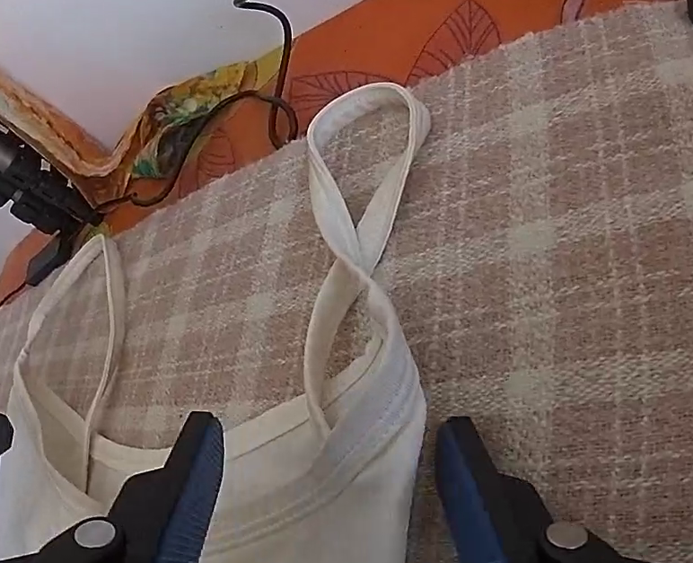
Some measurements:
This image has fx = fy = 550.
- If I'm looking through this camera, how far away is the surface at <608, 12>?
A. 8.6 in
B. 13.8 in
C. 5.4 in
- C
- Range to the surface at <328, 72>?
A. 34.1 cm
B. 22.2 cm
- B
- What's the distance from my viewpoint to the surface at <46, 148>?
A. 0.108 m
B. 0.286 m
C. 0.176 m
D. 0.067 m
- B
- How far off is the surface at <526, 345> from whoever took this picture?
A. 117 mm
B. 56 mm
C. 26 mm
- A
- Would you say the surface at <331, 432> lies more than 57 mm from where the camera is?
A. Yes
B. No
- A
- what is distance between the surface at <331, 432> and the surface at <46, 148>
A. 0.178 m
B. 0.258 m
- B
